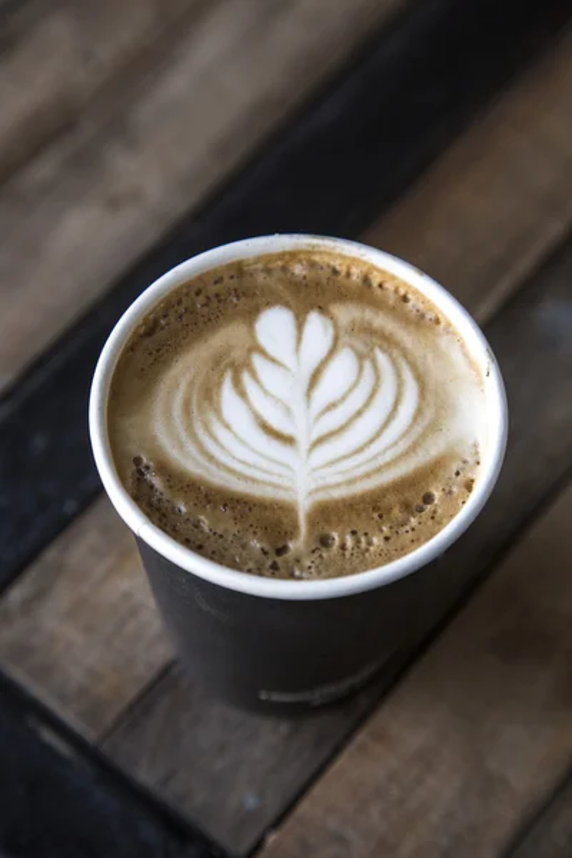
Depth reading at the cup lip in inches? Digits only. 12.4
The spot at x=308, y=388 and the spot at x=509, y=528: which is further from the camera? spot at x=509, y=528
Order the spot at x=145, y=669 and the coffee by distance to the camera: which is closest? coffee
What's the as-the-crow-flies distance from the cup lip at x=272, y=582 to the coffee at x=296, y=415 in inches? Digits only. 1.7
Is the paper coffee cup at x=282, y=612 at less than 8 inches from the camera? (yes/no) no
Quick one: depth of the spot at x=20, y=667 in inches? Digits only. 16.1
